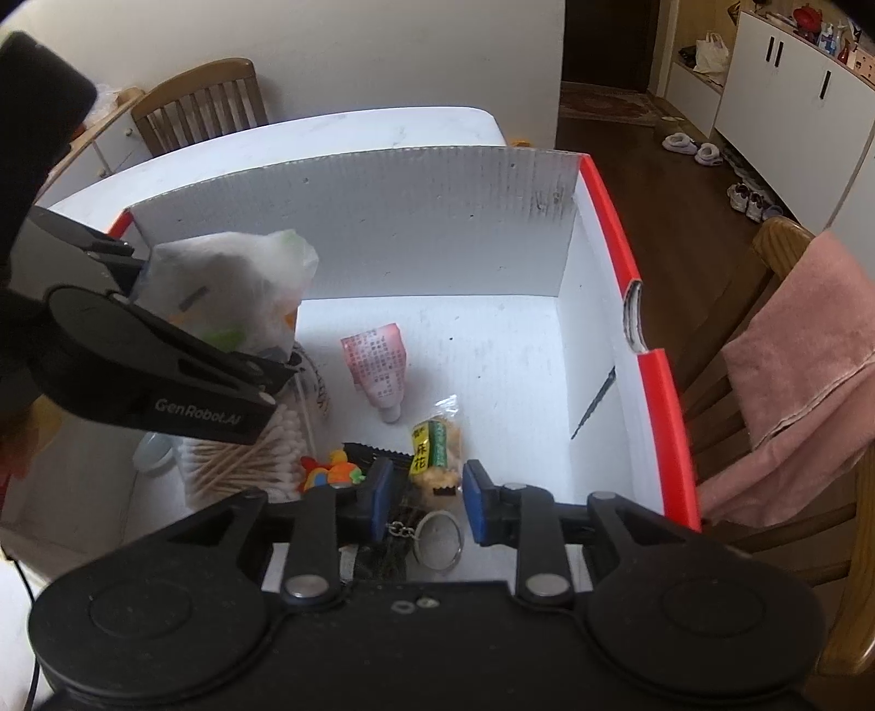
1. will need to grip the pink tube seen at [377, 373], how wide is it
About 0.027 m
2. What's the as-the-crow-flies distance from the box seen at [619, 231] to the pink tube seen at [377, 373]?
About 0.127 m
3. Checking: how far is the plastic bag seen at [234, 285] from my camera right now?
About 0.151 m
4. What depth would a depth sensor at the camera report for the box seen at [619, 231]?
About 0.138 m
